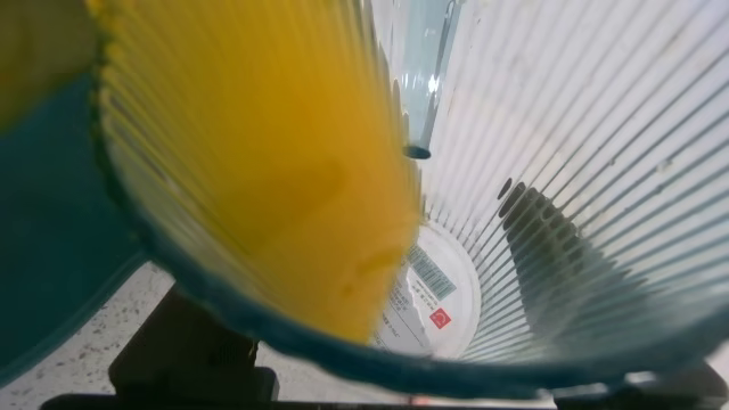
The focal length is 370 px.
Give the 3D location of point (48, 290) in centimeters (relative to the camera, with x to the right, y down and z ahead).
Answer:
(-8.7, 2.3, 10.1)

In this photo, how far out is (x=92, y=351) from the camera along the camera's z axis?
187 mm

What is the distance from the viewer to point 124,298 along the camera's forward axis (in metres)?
0.198

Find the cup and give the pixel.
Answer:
(570, 148)

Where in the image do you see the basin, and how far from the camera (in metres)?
[47, 251], 0.108 metres

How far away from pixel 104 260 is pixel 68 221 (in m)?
0.019

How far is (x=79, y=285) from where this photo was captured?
0.341 ft

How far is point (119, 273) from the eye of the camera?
0.108 m

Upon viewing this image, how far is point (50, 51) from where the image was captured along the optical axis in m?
0.141

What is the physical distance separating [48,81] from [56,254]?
77mm

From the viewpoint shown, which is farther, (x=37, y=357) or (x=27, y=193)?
(x=27, y=193)

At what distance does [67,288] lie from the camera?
0.103m

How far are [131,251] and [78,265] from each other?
14 mm

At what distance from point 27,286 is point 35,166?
0.155 ft

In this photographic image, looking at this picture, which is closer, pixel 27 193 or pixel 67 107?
pixel 27 193

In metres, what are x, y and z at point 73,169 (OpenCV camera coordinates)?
(-0.100, -0.014, 0.126)

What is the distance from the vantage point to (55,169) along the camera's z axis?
12.5 cm

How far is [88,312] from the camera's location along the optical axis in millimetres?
101

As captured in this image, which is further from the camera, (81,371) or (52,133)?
(81,371)
